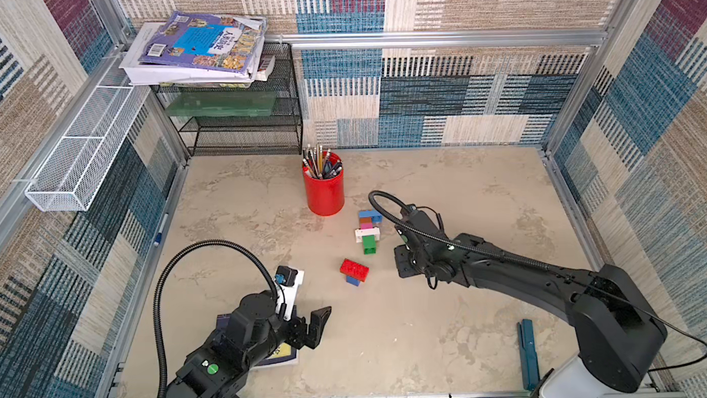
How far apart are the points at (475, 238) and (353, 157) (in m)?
0.634
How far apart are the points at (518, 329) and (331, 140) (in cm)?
74.7
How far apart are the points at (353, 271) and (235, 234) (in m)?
0.359
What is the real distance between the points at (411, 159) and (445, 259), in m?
0.627
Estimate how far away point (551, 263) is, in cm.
98.1
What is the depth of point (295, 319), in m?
0.691
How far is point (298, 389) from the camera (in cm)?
80.1
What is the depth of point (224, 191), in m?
1.149
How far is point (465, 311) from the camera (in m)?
0.905
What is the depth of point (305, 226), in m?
1.057
